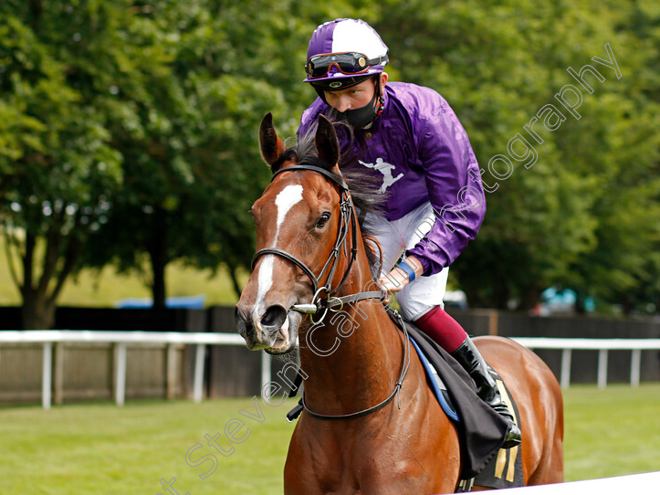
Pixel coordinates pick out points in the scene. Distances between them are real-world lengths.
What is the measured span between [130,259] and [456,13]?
10287 millimetres

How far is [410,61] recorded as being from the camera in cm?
3592

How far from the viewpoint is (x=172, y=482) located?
13.3 metres

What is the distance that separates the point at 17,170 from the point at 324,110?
1668cm

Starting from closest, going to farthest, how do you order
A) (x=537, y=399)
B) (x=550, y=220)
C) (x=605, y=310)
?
(x=537, y=399), (x=550, y=220), (x=605, y=310)

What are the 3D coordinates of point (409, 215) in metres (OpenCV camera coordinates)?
(0.35, -0.14, 7.23)

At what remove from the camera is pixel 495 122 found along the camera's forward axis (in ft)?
115

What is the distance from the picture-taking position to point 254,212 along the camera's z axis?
5.42 m

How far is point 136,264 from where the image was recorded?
135 feet

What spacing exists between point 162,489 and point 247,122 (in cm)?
1241

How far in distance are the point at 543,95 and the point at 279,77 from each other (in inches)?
529

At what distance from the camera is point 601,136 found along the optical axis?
4132 centimetres

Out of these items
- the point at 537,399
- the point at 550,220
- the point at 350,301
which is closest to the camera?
the point at 350,301

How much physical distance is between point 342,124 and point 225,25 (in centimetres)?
1947

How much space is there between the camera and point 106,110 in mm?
23216

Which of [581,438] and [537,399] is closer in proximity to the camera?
[537,399]

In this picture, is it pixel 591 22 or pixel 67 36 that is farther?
pixel 591 22

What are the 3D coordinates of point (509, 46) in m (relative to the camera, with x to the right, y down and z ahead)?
(4.09, -4.57, 36.77)

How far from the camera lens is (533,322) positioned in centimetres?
3540

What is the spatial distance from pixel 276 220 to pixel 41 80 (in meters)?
16.1

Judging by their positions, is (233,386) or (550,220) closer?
(233,386)

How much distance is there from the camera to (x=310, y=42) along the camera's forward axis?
6523 mm

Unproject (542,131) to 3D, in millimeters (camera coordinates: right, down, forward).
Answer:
(4931, -2698, 37530)
